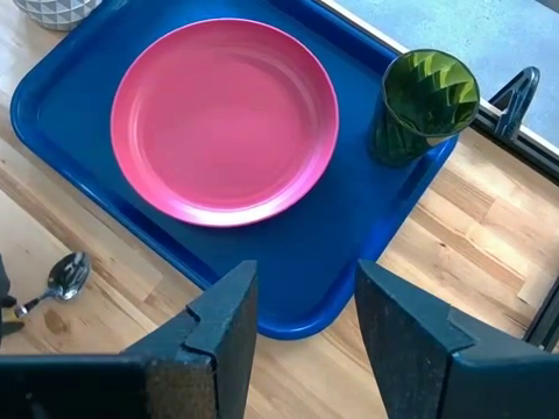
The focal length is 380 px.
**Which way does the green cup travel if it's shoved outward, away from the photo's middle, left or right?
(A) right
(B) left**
A

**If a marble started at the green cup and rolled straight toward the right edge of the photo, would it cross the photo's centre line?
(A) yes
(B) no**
B

